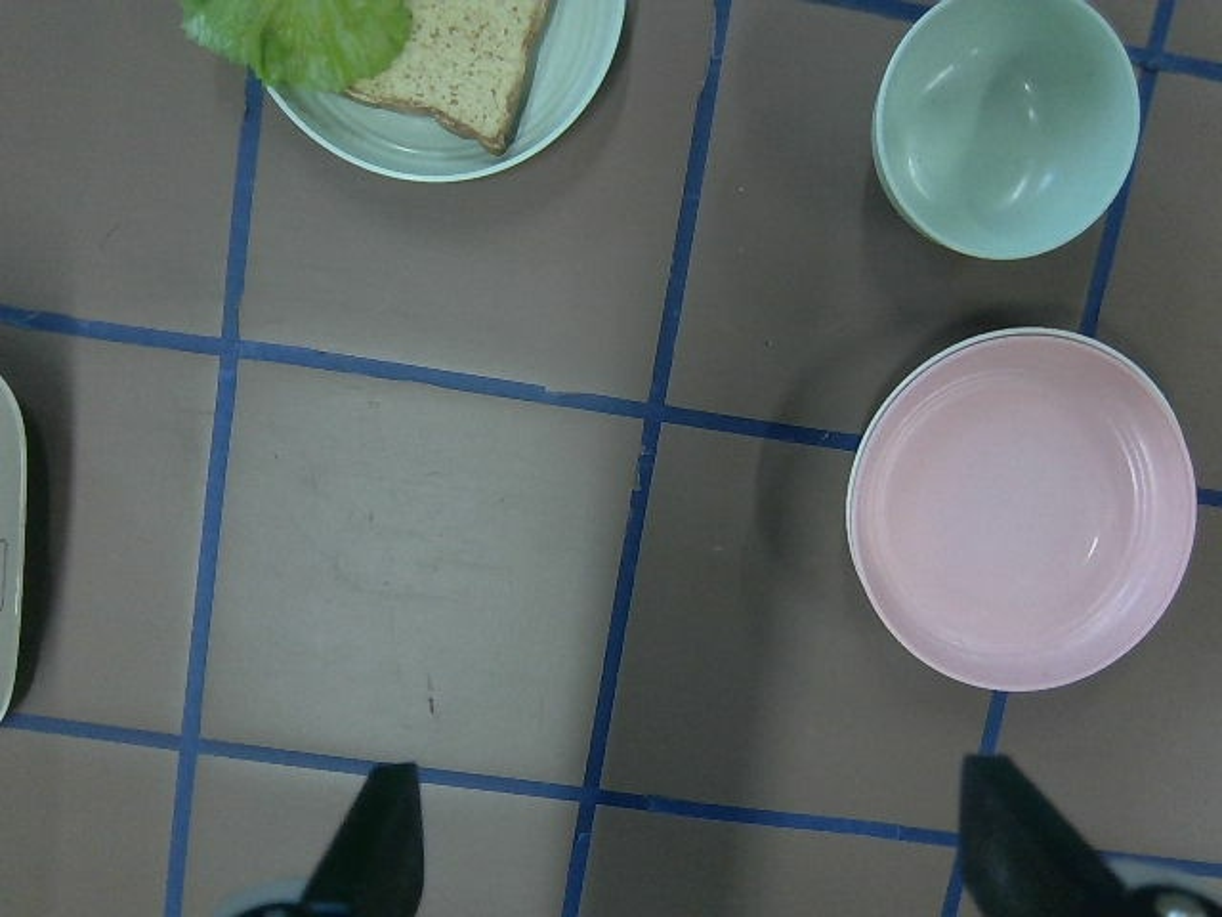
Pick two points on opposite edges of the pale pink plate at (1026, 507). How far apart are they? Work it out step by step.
True size ≈ 20.9 cm
Edge pixels: (1021, 329), (1021, 692)
Apparent size = 692 − 329 = 363 px
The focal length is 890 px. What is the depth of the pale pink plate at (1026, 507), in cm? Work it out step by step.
Distance from the camera = focal length × true size ÷ apparent size = 890 × 20.9 ÷ 363 = 51.2 cm
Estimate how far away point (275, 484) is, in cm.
51.2
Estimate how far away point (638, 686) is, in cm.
53.9
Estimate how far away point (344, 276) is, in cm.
49.8
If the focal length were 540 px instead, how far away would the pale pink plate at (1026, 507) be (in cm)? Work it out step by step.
Distance from the camera = focal length × true size ÷ apparent size = 540 × 20.9 ÷ 363 = 31.1 cm
